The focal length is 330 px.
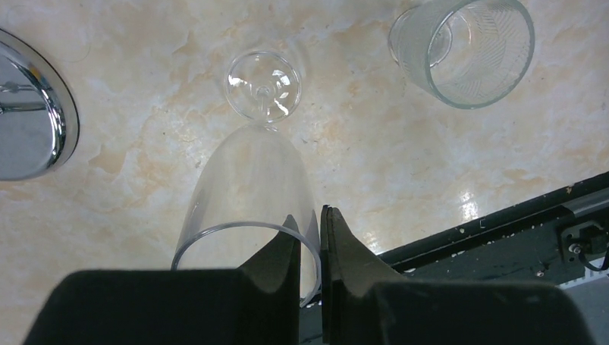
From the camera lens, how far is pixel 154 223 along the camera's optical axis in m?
0.381

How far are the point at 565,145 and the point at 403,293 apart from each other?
420 millimetres

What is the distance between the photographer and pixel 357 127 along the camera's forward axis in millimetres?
333

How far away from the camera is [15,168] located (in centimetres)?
32.8

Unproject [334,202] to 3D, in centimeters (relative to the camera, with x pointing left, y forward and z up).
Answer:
(-3.4, 37.3, -3.5)

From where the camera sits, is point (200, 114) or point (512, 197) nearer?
point (200, 114)

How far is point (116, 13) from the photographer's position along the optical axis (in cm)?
28.3

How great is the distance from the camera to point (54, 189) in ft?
1.176

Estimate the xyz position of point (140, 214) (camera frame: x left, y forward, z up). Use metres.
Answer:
(0.185, 0.375, -0.048)

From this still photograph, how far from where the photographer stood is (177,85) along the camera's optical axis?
31.1cm

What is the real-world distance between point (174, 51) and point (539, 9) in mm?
331

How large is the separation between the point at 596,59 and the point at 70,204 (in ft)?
1.850

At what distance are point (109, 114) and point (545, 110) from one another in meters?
0.439

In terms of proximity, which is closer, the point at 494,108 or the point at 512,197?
the point at 494,108

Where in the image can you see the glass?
(246, 173)

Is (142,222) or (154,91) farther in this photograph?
(142,222)

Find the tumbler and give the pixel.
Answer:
(464,48)

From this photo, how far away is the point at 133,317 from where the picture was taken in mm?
31

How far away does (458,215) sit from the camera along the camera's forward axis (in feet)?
1.263
